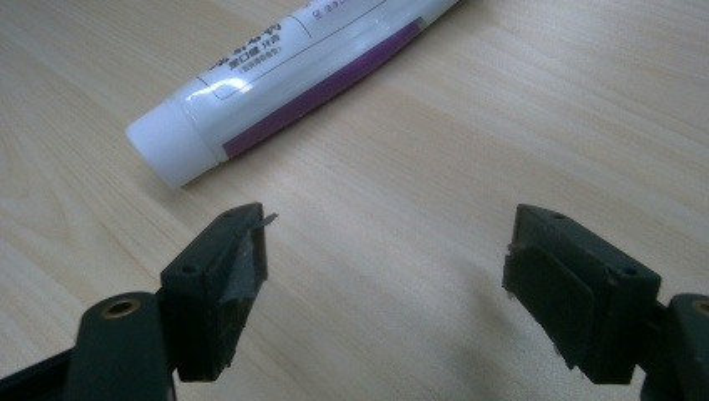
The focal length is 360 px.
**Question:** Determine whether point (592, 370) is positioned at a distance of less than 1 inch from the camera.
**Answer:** no

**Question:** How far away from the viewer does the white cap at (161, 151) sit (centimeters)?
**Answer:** about 12.4 centimeters

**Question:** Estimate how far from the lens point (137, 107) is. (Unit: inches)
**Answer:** about 6.5 inches

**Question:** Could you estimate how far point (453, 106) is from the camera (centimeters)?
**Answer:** about 15.4 centimeters

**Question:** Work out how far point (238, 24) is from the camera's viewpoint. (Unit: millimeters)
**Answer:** about 187 millimeters

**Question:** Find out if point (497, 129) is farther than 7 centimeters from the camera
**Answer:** yes

